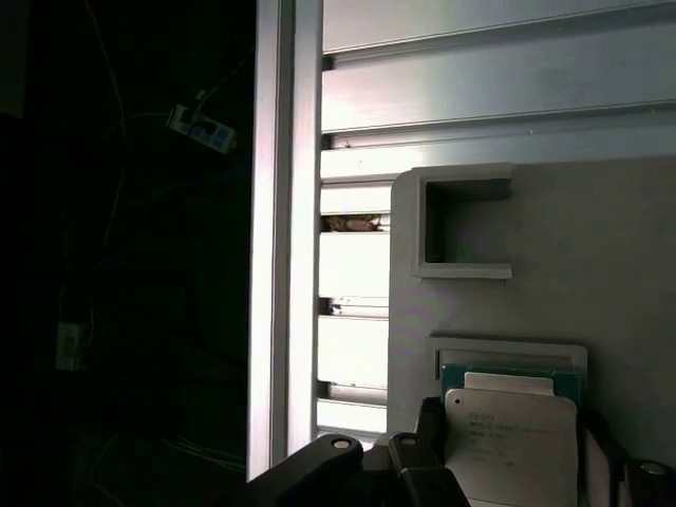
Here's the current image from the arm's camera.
The depth at the spot at x=649, y=31 is 123 mm.
The camera is separated from the spot at x=649, y=43 by 124 mm.
From the viewpoint of this photo, the spot at x=656, y=29 is 123 mm away.
Seen from the camera, the spot at x=652, y=37 lies at a depth of 123 mm.
The distance of the spot at x=652, y=37 from the spot at x=649, y=31 is about 2 mm.
Between the spot at x=656, y=29 and the spot at x=649, y=43, the distance is 4 mm.
